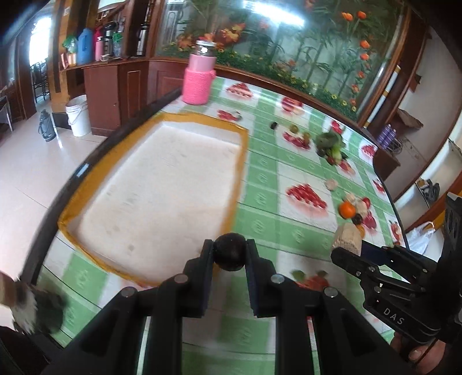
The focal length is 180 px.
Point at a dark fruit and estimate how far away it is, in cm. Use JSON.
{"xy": [229, 255], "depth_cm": 10.9}
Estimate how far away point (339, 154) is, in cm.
41.9
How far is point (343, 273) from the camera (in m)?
0.224
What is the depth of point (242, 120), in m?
0.434
